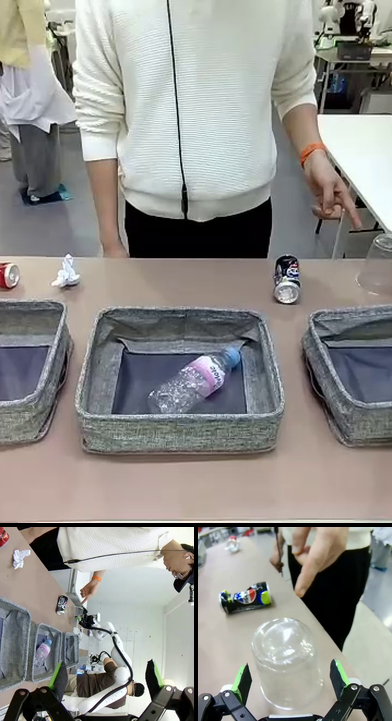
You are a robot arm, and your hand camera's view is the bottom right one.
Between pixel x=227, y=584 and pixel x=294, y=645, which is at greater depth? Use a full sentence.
For pixel x=227, y=584 versus pixel x=294, y=645, the deeper object is pixel x=227, y=584.
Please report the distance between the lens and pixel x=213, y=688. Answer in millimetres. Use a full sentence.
From where the picture was taken, pixel x=213, y=688 is about 197 mm away.
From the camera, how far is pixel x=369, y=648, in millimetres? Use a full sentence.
From where the picture was taken, pixel x=369, y=648 is about 1206 mm away.
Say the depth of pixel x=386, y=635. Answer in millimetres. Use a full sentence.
The scene depth at pixel x=386, y=635 is 1288 mm.
